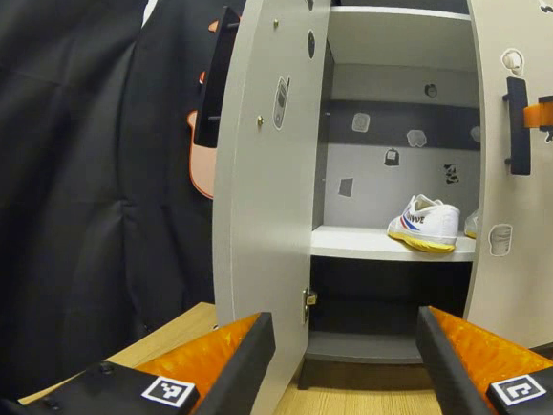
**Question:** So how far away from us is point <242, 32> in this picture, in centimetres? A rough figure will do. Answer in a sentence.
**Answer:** Point <242, 32> has a depth from the camera of 19 cm.

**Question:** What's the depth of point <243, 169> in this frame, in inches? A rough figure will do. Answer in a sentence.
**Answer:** Looking through the camera, point <243, 169> is about 8 in away.

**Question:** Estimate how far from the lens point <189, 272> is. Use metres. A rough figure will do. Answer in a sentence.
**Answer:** Seen from the camera, point <189, 272> lies at a depth of 1.09 m.

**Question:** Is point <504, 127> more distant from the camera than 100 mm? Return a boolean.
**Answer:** True

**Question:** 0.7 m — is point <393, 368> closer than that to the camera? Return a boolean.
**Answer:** True

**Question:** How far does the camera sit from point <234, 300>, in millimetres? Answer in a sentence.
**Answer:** In this image, the depth of point <234, 300> is roughly 205 mm.

